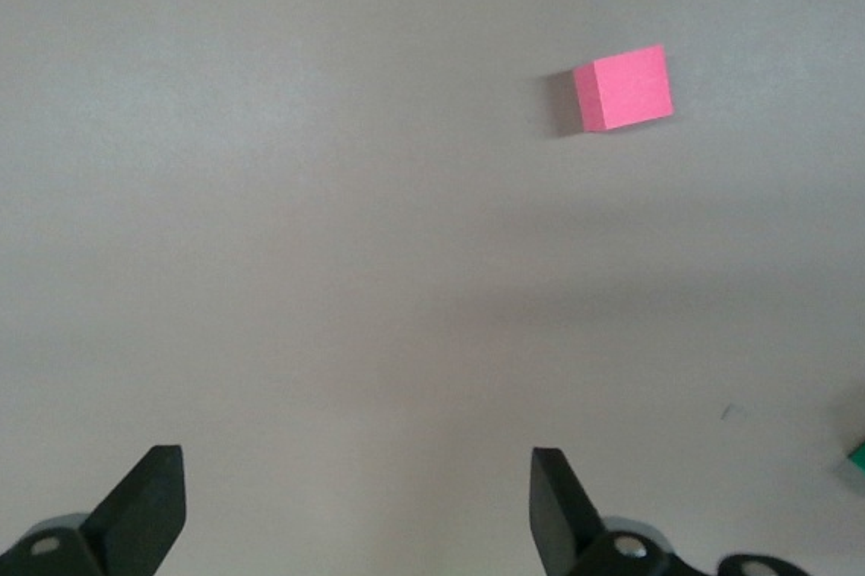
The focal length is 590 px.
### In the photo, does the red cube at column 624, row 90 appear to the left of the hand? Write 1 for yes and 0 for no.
0

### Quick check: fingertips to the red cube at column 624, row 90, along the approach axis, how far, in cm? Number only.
35.1

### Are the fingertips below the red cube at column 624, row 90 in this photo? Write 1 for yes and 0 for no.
1

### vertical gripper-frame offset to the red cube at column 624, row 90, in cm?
up: 17.5

